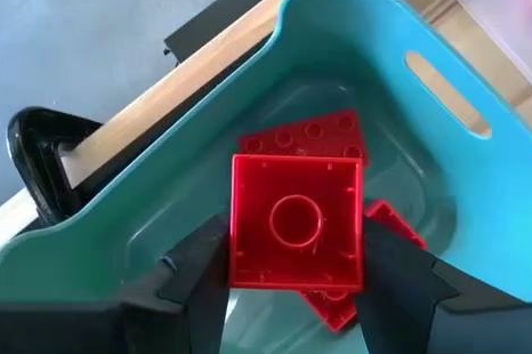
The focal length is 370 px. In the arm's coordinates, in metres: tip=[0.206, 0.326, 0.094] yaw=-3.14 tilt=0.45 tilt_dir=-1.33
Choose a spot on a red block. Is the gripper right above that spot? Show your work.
Red block: at (297, 223)
Going straight down, the gripper lands at: (291, 231)
Offset right in the image ~ 0.002 m
Offset up in the image ~ 0.004 m
Image right, in the arm's axes = (cos(yaw), sin(yaw)) = (cos(-3.14), sin(-3.14)) = (-1.000, -0.002)
Image up, in the arm's axes = (-sin(yaw), cos(yaw)) = (0.002, -1.000)
Move = offset right * image right + offset up * image up = 0.002 * (-1.000, -0.002) + 0.004 * (0.002, -1.000) = (-0.002, -0.004) m
New position = tip + move = (0.206, 0.326) + (-0.002, -0.004) = (0.204, 0.322) m
Distance to move = sqrt((-0.002)**2 + (-0.004)**2) = 0.004 m
Lined up (within 0.02 m)? 0.004 < 0.02, so yes
